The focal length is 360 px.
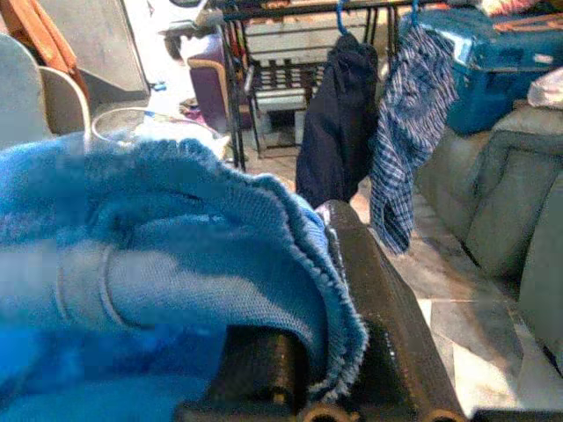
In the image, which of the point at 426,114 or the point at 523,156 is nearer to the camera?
the point at 426,114

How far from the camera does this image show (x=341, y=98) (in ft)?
2.280

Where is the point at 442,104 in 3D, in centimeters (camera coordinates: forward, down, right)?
(77.4, -22.7, 35.1)

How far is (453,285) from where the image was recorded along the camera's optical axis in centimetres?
109.9

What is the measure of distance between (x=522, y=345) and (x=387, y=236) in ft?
1.700

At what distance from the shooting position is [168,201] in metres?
0.067

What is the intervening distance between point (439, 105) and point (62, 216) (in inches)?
31.63

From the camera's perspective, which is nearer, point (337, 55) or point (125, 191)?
point (125, 191)

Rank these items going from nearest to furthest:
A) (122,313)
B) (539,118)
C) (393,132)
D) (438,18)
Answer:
(122,313) < (393,132) < (539,118) < (438,18)

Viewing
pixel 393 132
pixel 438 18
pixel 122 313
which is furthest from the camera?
pixel 438 18

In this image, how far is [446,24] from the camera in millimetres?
1039

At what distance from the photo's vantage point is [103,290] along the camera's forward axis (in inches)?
2.40

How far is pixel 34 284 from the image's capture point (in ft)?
0.222

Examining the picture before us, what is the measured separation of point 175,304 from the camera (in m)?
0.062

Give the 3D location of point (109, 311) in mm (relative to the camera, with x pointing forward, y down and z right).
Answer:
(63, 18, -30)

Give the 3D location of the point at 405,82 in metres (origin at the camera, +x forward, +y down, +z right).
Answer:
(0.648, -0.230, 0.225)

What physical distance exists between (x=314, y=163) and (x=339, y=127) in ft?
0.285

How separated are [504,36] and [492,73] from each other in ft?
0.288

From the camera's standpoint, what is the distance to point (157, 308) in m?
0.062

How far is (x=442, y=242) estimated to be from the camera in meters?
1.254

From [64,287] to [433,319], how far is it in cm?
109.4

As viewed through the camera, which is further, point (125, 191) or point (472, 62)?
point (472, 62)

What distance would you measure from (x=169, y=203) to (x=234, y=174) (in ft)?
0.050
